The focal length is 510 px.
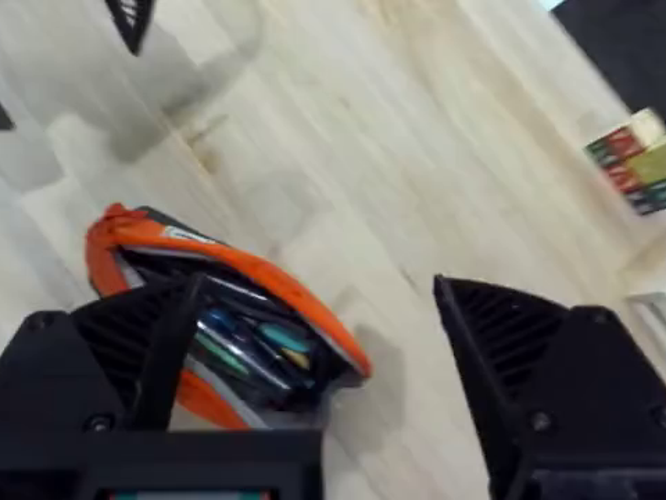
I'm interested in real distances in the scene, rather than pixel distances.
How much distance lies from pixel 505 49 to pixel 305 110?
227 mm

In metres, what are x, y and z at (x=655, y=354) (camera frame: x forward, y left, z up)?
(0.499, -0.309, -0.100)

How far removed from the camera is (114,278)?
348 millimetres

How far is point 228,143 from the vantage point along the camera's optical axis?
1.462 feet

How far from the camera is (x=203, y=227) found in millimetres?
429

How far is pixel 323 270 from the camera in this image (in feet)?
1.455

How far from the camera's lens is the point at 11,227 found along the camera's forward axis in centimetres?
39.5

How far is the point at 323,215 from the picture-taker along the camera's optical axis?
0.453 m

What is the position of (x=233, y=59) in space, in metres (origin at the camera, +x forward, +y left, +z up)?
(0.462, 0.091, 0.176)

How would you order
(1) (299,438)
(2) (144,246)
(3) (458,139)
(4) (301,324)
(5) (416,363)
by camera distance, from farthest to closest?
(3) (458,139) → (5) (416,363) → (4) (301,324) → (2) (144,246) → (1) (299,438)

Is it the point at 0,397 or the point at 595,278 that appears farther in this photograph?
the point at 595,278

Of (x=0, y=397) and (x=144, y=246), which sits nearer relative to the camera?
(x=0, y=397)

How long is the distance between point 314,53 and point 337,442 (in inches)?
13.83

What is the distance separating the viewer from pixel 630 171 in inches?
19.66

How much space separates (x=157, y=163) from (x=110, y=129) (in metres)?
0.049

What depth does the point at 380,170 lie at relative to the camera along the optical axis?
473 mm

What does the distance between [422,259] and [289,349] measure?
0.155 metres

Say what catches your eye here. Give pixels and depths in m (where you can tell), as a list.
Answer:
- pens (254,340): 0.386 m
- bag (280,300)
